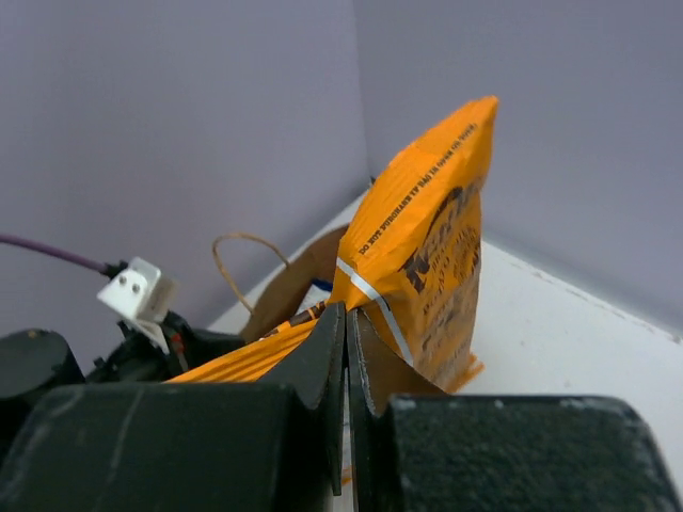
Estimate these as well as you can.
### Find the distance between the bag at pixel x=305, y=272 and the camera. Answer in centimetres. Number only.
56.7

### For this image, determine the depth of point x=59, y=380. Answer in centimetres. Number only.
27.3

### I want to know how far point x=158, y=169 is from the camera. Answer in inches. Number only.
24.3

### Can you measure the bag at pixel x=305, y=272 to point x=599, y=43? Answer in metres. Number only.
0.476

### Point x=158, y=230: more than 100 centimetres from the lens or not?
No.

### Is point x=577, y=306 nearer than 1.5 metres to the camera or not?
Yes.

